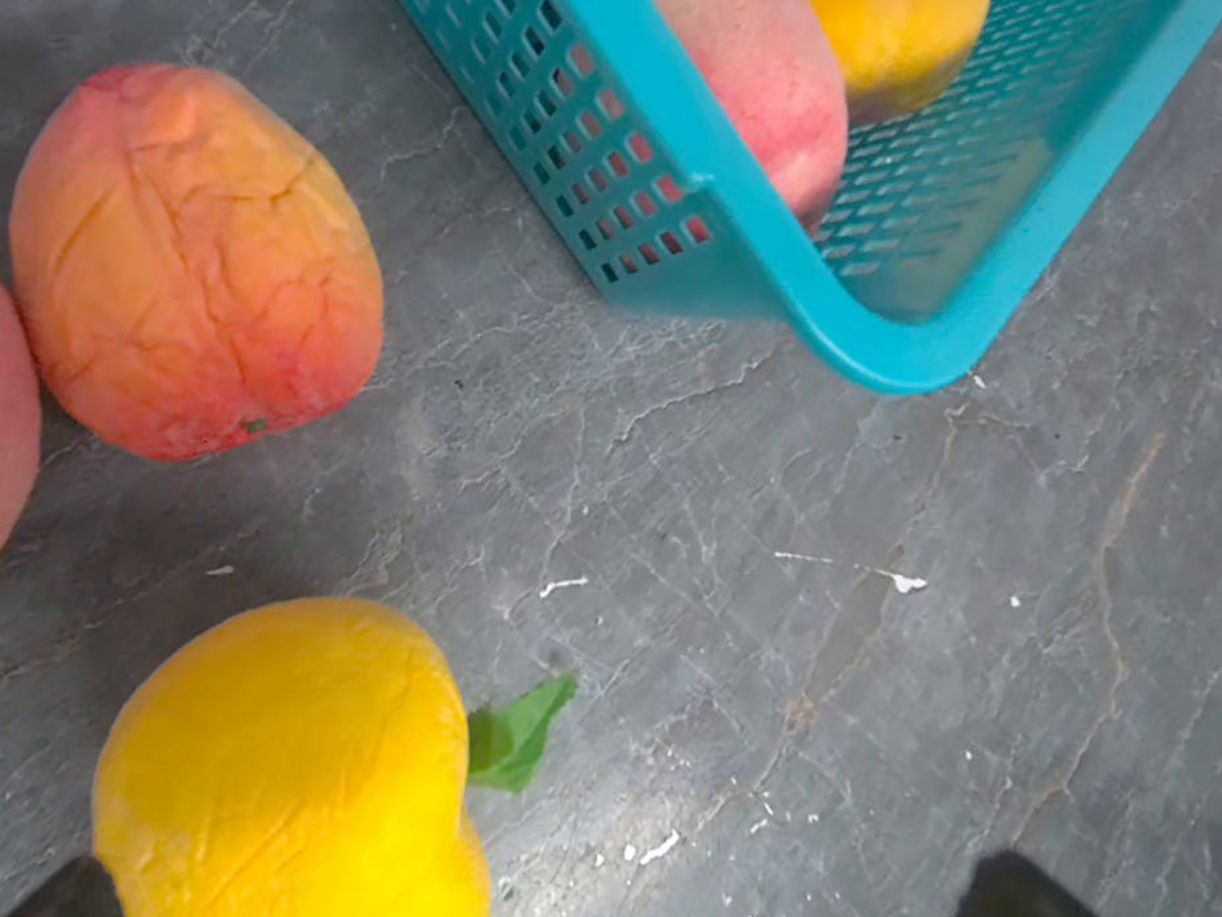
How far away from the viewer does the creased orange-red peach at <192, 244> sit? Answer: ~156 mm
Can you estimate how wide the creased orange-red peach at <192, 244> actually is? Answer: ~62 mm
